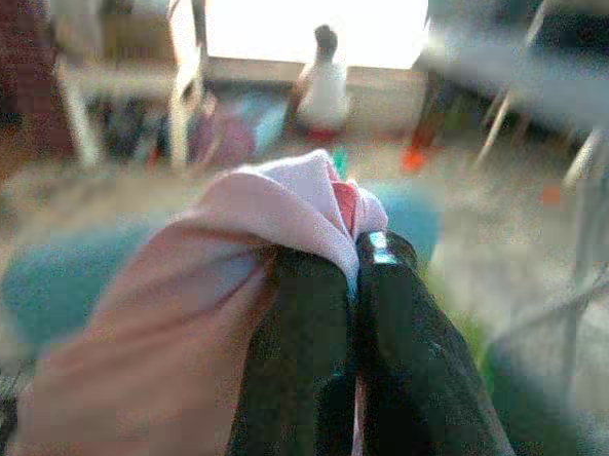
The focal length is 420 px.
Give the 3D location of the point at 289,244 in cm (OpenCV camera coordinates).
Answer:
(-0.3, 0.3, 7.8)

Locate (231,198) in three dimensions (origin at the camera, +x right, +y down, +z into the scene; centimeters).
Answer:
(-1.6, -0.6, 8.9)

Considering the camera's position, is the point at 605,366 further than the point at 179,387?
Yes

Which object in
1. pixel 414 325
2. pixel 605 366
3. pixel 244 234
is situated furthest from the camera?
pixel 605 366

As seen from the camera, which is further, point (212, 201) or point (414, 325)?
point (212, 201)

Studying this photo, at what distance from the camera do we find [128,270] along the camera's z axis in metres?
0.101

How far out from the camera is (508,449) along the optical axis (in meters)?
0.053

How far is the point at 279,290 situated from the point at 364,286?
0.015 meters

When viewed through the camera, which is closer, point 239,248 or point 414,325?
point 414,325

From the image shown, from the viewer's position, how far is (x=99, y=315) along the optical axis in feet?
0.341

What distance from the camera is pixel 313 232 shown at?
2.99 inches

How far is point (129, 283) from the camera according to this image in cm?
9.9

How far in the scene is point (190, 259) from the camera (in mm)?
91

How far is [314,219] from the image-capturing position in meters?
0.078

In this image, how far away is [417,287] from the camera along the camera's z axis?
69mm

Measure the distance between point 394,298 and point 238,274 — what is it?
0.035m

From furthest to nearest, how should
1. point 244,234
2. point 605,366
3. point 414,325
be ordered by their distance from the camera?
point 605,366 → point 244,234 → point 414,325

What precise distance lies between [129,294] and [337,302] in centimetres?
5.7

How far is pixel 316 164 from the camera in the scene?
97mm

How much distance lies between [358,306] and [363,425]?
1.9cm

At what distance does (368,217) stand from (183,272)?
0.143 feet

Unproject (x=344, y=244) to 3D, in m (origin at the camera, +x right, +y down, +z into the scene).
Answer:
(0.008, 0.003, 0.077)
